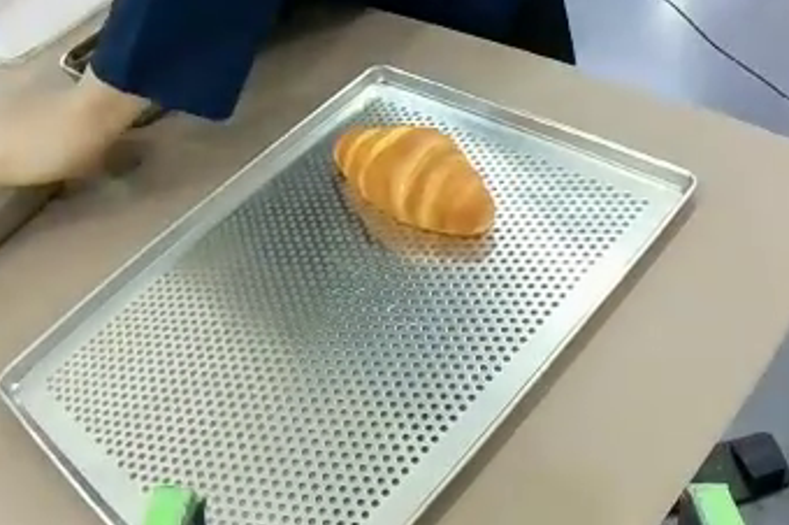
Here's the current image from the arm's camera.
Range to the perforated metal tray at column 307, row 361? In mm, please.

About 508 millimeters

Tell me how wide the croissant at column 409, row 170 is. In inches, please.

About 2.6 inches

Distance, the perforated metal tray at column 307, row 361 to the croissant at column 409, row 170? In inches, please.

About 5.5 inches

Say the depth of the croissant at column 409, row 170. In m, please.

About 0.547 meters

